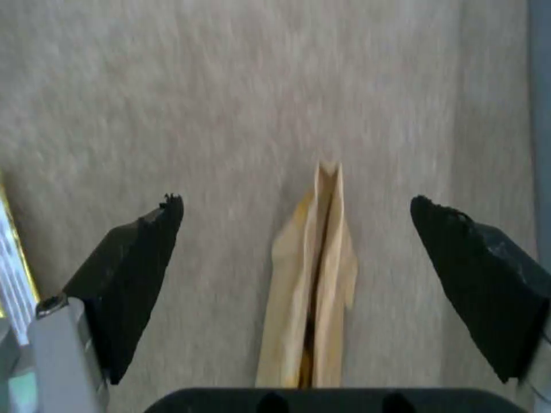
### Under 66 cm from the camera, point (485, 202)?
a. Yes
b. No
a.

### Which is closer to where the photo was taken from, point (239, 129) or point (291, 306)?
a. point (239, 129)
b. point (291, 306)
b.

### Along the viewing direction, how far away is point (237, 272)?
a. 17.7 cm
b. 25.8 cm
b.

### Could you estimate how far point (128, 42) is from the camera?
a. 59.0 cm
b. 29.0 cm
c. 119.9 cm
b.

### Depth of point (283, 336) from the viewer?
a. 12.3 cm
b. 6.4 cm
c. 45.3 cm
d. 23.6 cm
d.

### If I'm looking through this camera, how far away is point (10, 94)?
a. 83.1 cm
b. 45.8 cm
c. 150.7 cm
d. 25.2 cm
d.

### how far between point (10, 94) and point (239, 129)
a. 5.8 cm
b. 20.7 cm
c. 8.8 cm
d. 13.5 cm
b.

